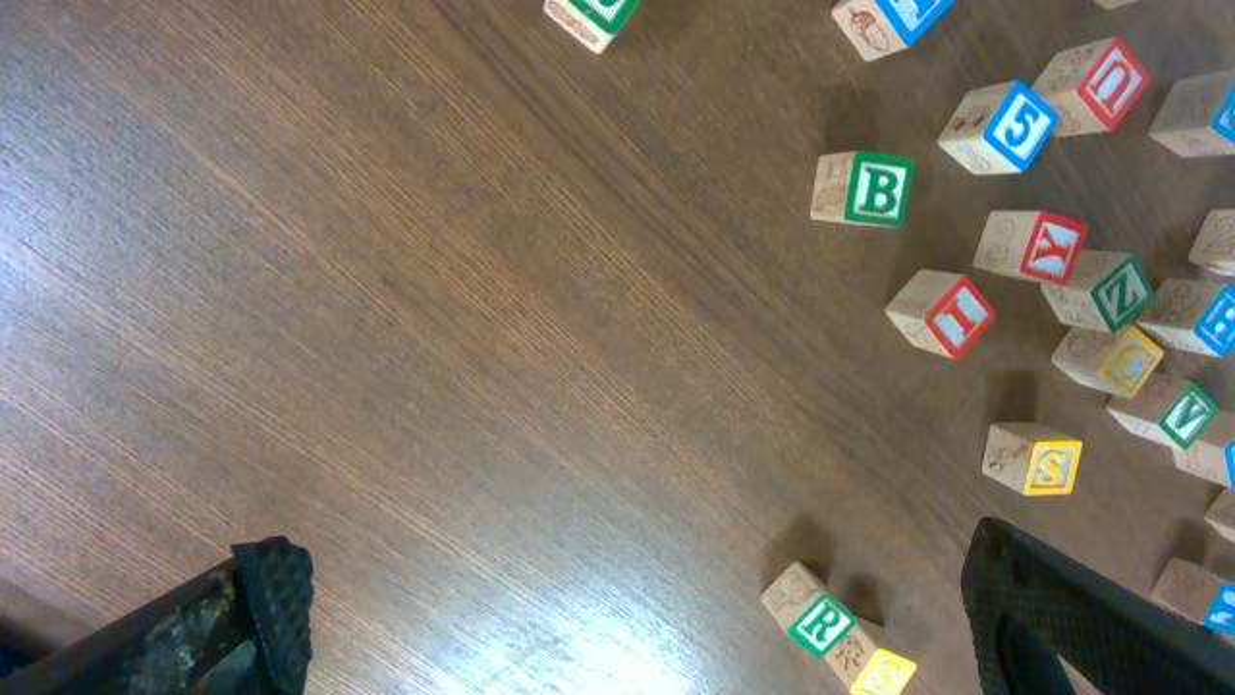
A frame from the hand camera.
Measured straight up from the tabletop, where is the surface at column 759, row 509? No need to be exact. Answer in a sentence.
It's 0.00 m up.
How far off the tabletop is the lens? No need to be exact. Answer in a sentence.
The camera is at 0.29 m.
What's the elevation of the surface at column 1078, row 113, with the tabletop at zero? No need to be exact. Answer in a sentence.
Its height is 0.02 m.
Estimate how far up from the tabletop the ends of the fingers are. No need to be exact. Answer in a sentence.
The tips are 0.20 m up.
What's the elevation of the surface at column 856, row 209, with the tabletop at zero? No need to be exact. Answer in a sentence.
Its height is 0.03 m.
